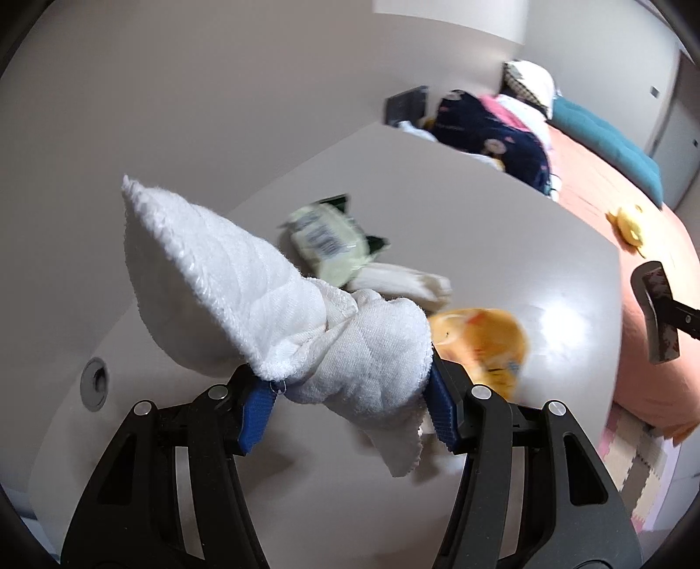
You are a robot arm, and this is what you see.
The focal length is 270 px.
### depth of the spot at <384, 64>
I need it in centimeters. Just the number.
37.1

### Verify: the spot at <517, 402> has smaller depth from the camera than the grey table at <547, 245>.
yes

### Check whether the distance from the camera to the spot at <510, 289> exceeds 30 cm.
no

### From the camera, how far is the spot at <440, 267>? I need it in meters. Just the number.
0.261

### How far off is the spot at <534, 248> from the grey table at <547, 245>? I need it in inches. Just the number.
1.1

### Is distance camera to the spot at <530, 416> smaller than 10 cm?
yes

